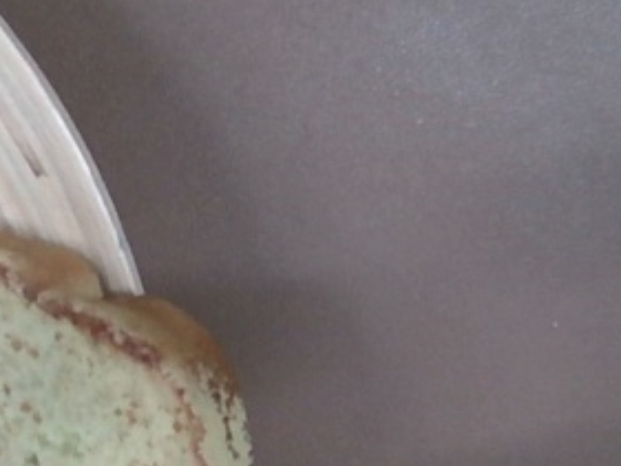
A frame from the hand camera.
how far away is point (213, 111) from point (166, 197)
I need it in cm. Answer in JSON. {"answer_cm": 2.3}
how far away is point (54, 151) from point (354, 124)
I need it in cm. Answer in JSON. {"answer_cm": 7.5}
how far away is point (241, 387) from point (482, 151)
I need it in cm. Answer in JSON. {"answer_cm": 8.1}
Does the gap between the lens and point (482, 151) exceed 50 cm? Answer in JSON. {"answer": false}
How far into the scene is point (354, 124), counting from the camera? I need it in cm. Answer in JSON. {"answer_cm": 20.5}
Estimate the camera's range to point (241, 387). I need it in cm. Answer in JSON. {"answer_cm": 20.7}
